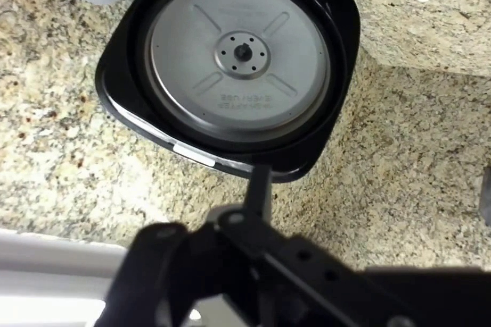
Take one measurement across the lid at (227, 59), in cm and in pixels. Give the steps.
Real span ≈ 18.3 cm
Opposite edges: (147, 48), (329, 74)
Span in the image = √((329 - 147)² + (74 - 48)²) = 184 px
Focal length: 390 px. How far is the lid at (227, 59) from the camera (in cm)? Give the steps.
Depth = focal length · real span / span in the image = 390 · 18.3 / 184 = 38.8 cm
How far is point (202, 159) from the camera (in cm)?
36.8
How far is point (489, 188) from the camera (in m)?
0.153
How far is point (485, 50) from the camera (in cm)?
81.4
